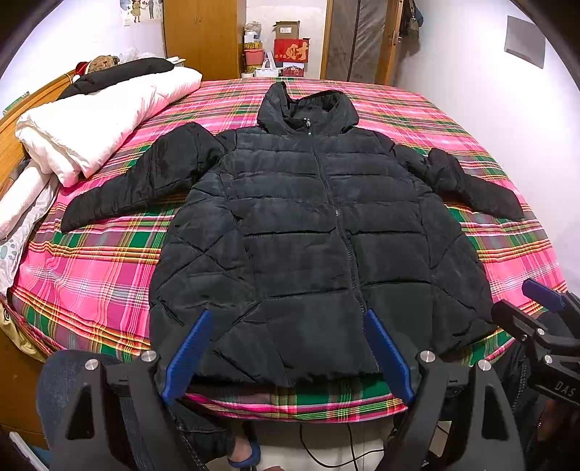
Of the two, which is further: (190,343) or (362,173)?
(362,173)

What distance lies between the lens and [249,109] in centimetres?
65.9

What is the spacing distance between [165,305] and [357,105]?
37.19 inches

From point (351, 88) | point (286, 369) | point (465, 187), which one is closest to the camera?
point (286, 369)

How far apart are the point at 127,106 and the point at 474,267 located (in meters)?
1.019

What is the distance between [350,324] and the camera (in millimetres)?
226

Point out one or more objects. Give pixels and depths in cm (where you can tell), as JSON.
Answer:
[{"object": "bed", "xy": [90, 275]}, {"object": "black hooded puffer jacket", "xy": [307, 232], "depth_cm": 29.3}]

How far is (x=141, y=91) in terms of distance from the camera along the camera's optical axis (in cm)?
54.2

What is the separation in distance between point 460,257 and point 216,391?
15.27 inches

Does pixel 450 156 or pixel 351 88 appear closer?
pixel 450 156

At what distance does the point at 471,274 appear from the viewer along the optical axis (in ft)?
0.831

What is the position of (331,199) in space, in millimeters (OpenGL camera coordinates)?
(71, 79, -344)

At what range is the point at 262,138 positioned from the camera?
0.444 metres

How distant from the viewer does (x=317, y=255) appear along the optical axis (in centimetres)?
27.4

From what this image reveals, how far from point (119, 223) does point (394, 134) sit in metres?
0.784

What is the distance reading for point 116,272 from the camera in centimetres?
27.5

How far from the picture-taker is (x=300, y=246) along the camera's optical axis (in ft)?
0.917

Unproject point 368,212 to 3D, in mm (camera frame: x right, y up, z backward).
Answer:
(125, 55, -322)
